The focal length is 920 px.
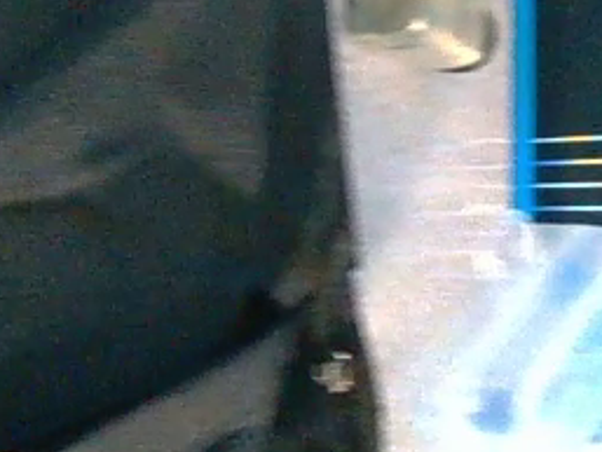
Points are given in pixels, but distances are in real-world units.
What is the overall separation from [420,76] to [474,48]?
0.050 meters

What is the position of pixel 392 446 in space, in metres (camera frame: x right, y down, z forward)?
(0.049, 0.117, 0.497)

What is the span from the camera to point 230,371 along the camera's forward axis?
0.251 meters

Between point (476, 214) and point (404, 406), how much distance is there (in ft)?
0.512

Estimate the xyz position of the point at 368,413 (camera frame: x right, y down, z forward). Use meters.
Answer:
(0.024, 0.065, 0.323)

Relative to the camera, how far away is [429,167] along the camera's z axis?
1.785 ft

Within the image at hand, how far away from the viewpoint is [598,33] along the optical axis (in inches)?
28.56

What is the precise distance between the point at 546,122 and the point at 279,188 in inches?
20.93

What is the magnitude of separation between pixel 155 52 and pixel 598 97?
599 millimetres

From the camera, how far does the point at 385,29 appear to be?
44.5cm

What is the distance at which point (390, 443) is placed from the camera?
1.623 feet

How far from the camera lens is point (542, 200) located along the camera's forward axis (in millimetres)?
742

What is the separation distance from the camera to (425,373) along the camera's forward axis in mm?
534

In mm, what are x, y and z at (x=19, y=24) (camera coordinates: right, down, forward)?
(-51, -36, 161)

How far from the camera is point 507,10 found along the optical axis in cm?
67.5

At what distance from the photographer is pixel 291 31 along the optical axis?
0.254 metres

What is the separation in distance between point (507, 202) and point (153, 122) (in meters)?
0.503
